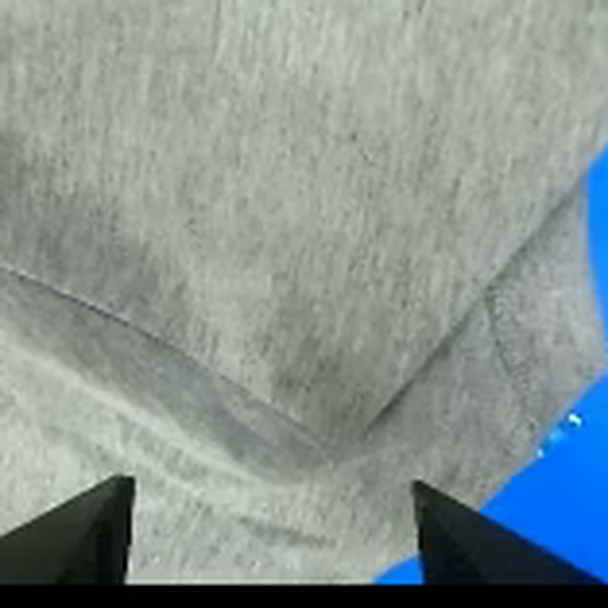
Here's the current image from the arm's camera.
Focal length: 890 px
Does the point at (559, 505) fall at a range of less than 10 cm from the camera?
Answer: No.
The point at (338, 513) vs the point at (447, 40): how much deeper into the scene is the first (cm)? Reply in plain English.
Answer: Around 5.4 cm, I think.
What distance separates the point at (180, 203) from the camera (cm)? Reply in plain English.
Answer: Looks like 23.0 cm.
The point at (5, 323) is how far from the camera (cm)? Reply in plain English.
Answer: Around 24.5 cm.
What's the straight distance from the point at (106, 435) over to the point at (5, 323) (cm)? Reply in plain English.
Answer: 4.5 cm
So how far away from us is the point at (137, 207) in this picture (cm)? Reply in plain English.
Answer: 23.1 cm, roughly.
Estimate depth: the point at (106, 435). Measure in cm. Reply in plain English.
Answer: It's 26.0 cm away.
